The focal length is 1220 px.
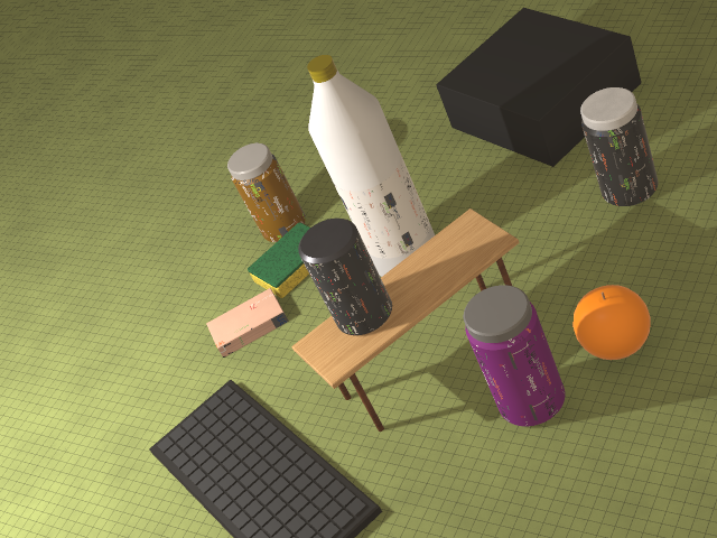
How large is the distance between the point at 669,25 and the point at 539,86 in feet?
0.852

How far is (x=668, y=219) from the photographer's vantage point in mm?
1453

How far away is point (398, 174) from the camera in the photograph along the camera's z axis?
56.95 inches

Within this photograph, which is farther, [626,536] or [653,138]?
[653,138]

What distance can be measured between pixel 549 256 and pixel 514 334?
287 millimetres

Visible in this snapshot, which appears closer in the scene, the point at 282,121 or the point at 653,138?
the point at 653,138

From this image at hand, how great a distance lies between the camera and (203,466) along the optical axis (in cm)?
140.7

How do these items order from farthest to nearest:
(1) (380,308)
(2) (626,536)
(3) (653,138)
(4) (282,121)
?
(4) (282,121) → (3) (653,138) → (1) (380,308) → (2) (626,536)

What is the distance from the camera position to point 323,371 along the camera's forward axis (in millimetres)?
1311

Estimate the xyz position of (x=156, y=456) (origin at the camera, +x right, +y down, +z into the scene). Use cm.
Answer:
(-24.1, 22.3, 145.1)

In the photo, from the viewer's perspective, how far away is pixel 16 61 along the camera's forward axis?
2.339 metres

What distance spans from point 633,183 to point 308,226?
43.3cm

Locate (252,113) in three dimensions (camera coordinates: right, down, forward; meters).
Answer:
(-0.167, -0.245, 1.923)

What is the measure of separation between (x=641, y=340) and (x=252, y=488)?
45.4 centimetres

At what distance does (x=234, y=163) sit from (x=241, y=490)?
0.458 meters

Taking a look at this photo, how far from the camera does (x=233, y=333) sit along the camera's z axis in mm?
1545

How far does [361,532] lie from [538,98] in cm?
61.5

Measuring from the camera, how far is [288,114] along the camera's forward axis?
74.24 inches

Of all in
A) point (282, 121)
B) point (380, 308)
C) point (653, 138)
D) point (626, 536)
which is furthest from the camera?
point (282, 121)

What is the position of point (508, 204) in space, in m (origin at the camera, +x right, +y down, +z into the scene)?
(0.191, -0.082, 1.568)

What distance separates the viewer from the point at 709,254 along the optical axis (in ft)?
4.565

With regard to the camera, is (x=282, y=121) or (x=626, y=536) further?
(x=282, y=121)

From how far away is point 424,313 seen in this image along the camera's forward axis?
1.322 m
